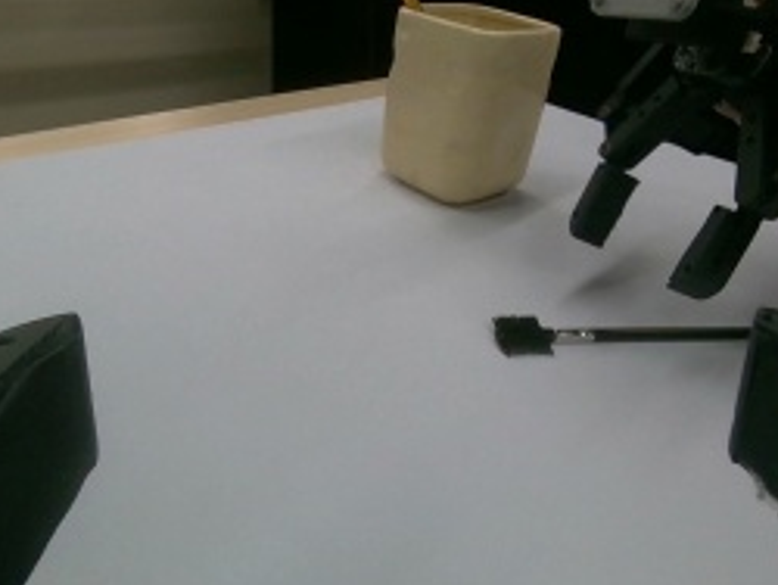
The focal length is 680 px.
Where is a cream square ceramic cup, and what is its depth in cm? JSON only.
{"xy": [474, 51], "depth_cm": 38.3}
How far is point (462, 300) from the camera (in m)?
0.341
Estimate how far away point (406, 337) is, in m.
0.309
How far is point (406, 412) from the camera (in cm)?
26.5
